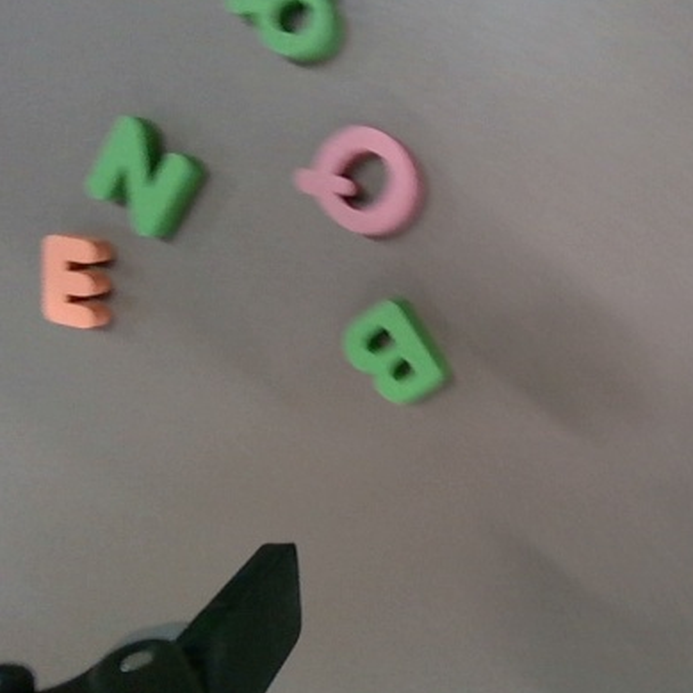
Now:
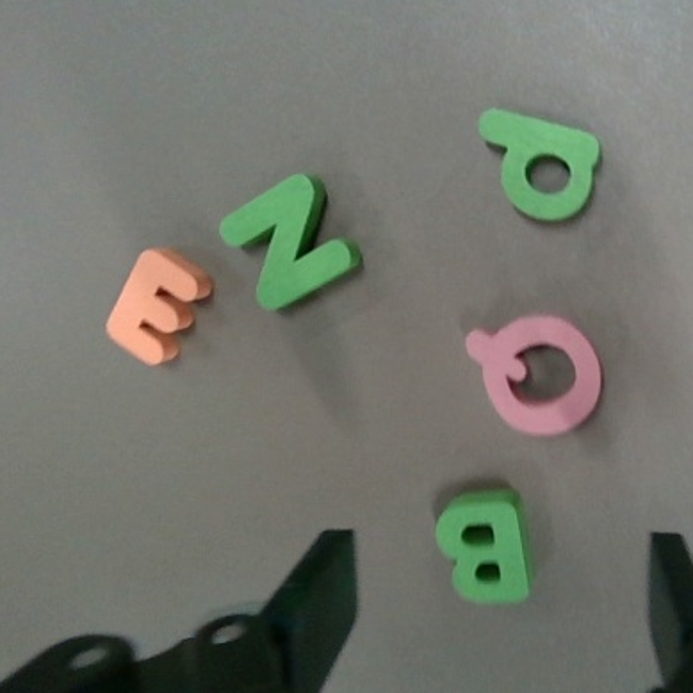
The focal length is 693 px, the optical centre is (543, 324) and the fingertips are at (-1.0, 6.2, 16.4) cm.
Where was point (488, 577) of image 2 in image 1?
[405, 374]
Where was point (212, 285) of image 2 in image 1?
[110, 246]
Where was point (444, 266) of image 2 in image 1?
[262, 137]
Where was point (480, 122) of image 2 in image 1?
[223, 1]
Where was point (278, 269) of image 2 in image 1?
[140, 201]
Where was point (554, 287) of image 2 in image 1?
[348, 108]
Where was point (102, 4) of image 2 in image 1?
out of view
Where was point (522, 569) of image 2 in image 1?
[428, 356]
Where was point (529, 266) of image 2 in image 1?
[322, 101]
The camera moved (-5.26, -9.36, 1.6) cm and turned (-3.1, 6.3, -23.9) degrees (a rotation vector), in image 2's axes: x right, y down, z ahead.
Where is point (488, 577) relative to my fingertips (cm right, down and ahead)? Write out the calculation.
Match in image 1: (405, 374)
Lens distortion: small
Corrected for the turn = (405, 374) rotated by (3.1, -6.3, 23.9) degrees = (325, 260)
Shift in y = 260 - 577 = -317 px
Pixels from centre = 260 - 324 = -64 px
Depth = (focal length · move down - pixels from centre · move ahead) / shift = (693 · (-9.36) - (-64) · 1.6) / (-317) = (-6486.48 - (-102.4)) / (-317) = -6384.08 / (-317) = 20.1 cm
Right of the camera = (x - centre x) · depth / focal length = (488 - 543) · 20.1 / 693 = -1.6 cm
Down from the camera = (y - centre y) · depth / focal length = (577 - 324) · 20.1 / 693 = 7.3 cm
From the fingertips = (right, down, depth) - fingertips = (-1.6, 7.3, 20.1) - (-1.0, 6.2, 16.4) = (-0.6, 1.1, 3.7) cm
Would closing now pinch that exact spot? no
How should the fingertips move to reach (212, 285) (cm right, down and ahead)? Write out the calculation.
Match in image 1: (110, 246)
Lens distortion: small
Corrected for the turn = (110, 246) rotated by (3.1, -6.3, 23.9) degrees = (76, 0)
Shift in y = 0 - 285 = -285 px
Pixels from centre = 0 - 324 = -324 px
Depth = (focal length · move down - pixels from centre · move ahead) / shift = (693 · (-9.36) - (-324) · 1.6) / (-285) = (-6486.48 - (-518.4)) / (-285) = -5968.08 / (-285) = 20.9 cm
Right of the camera = (x - centre x) · depth / focal length = (212 - 543) · 20.9 / 693 = -10.0 cm
Down from the camera = (y - centre y) · depth / focal length = (285 - 324) · 20.9 / 693 = -1.2 cm
From the fingertips = (right, down, depth) - fingertips = (-10.0, -1.2, 20.9) - (-1.0, 6.2, 16.4) = (-9.0, -7.4, 4.5) cm
Would closing now pinch that exact spot? no
